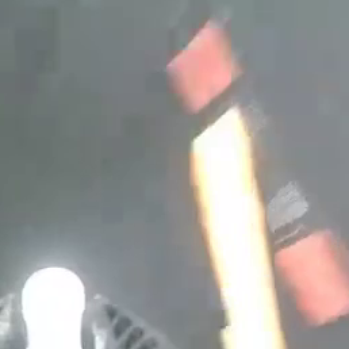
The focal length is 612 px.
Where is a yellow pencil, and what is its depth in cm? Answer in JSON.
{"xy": [244, 313], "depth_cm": 29.0}
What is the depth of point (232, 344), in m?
0.286
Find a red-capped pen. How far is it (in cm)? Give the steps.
Position in the image: (305, 272)
Edge pixels: (188, 41), (344, 315)
Size in pixels = sqrt((344 - 188)^2 + (315 - 41)^2) = 315 px
Physical size: about 15.7 cm
Distance = focal length * physical size / size in pixels = 612 * 15.7 / 315 = 30.5 cm
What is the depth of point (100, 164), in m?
0.282
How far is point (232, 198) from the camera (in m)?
0.298
